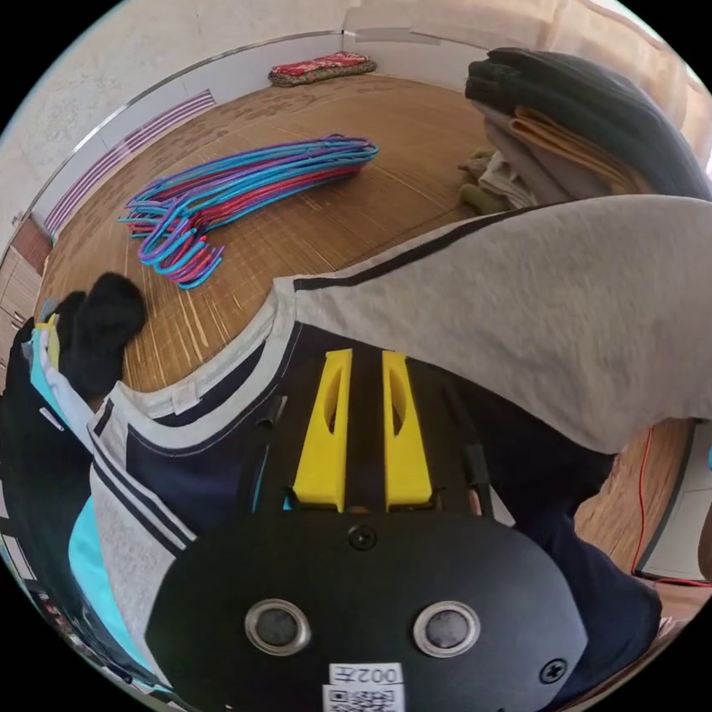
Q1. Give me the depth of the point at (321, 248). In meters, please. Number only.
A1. 0.282

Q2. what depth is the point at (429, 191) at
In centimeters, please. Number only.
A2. 32.2

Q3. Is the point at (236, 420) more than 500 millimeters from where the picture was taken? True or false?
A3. false

